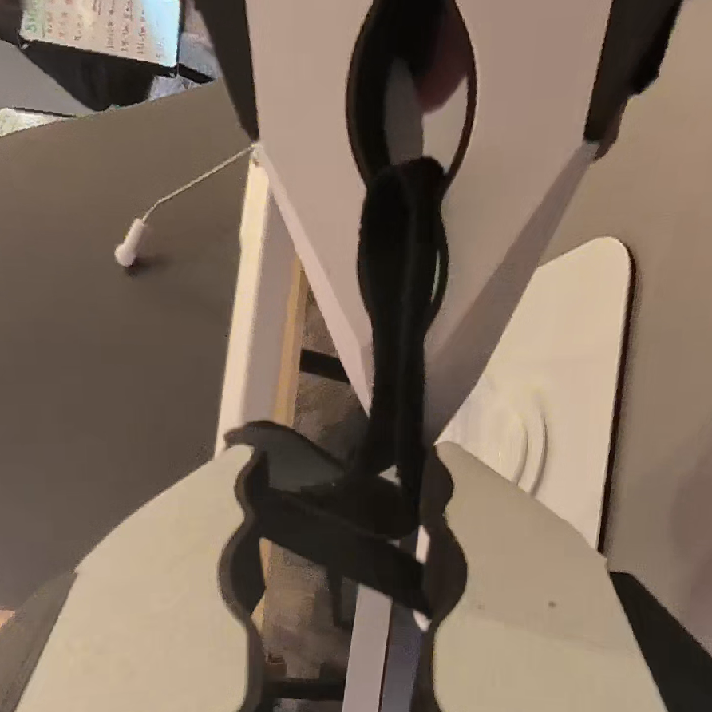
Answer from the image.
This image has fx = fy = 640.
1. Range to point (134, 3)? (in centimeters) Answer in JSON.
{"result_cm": 166.1}
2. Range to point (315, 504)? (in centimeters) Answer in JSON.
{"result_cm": 13.4}
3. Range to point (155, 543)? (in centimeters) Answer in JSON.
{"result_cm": 9.2}
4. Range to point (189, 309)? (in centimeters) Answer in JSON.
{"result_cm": 31.9}
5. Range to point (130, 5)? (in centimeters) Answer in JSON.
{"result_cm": 165.4}
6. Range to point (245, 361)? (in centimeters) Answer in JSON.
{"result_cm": 26.9}
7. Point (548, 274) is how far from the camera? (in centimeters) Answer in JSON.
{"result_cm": 39.2}
